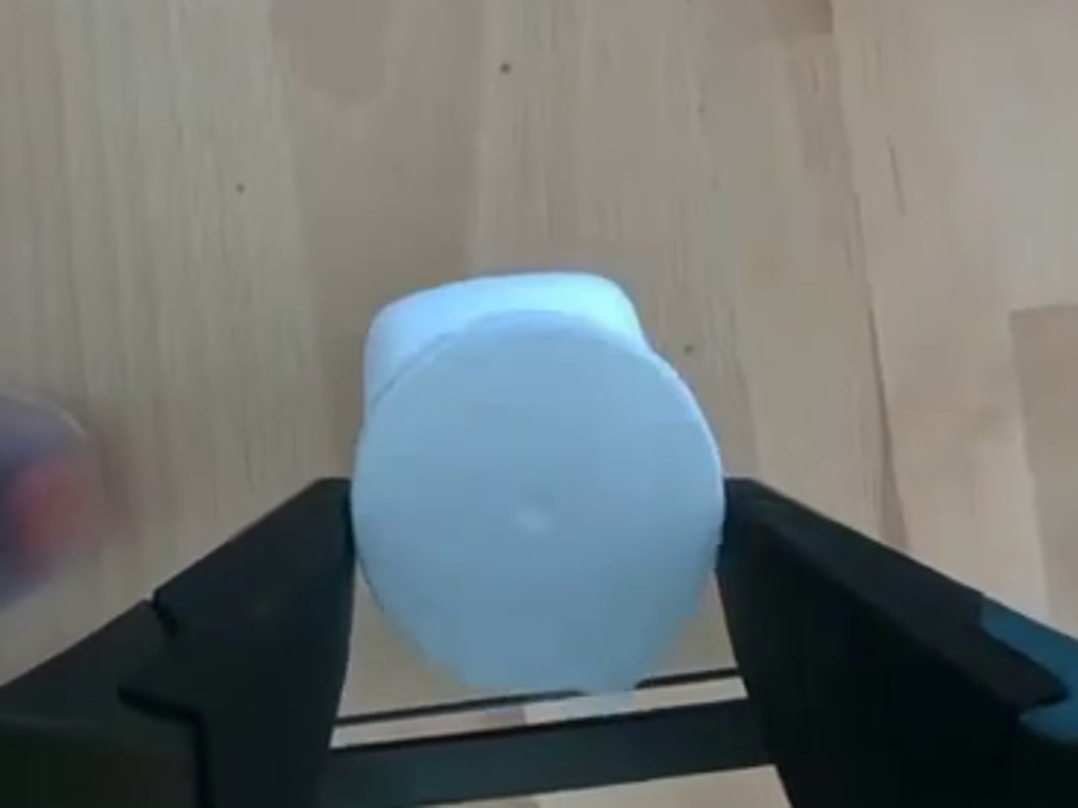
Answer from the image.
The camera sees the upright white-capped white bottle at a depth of 9.7 cm.
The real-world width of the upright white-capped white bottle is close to 3.8 cm.
